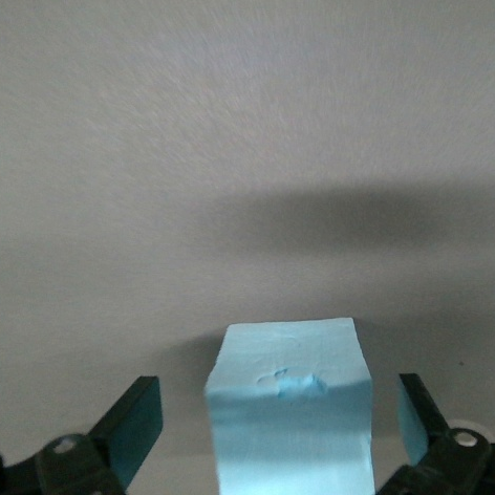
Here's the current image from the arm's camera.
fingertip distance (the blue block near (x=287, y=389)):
2.7 cm.
